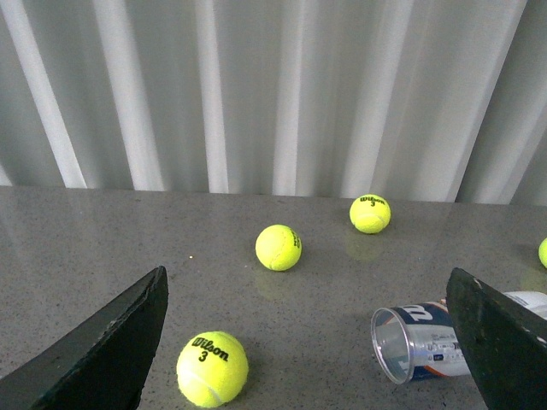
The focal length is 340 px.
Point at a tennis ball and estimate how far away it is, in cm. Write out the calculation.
Position in the image: (278, 248)
Opposite edges: (255, 247), (301, 247)
Size in the image = 301 - 255 = 46 px
Physical size ~ 6.5 cm
Depth = focal length * physical size / size in the image = 340 * 6.5 / 46 = 48.0 cm
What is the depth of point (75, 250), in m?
0.522
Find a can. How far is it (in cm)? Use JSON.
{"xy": [414, 341], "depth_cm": 31.6}
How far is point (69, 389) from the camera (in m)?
0.059
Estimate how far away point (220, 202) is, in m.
0.674
